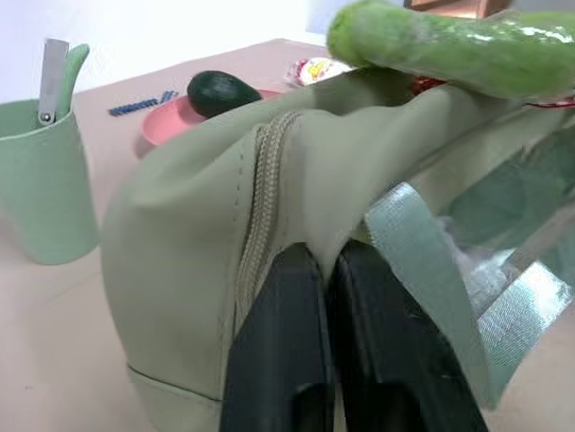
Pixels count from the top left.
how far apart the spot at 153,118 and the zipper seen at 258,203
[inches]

17 inches

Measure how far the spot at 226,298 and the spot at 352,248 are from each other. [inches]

2 inches

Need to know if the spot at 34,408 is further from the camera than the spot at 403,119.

yes

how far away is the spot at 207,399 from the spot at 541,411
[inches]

7 inches

